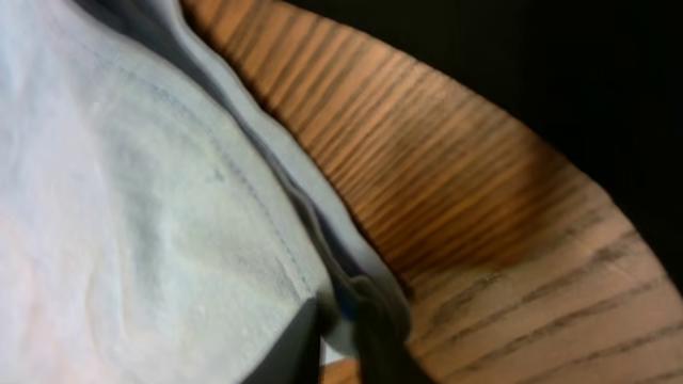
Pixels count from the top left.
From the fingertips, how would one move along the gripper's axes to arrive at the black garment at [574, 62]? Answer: Right: 0.045m; up: 0.066m; back: 0.003m.
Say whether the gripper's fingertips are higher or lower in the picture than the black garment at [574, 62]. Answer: Lower.
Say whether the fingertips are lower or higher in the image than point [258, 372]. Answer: Higher.
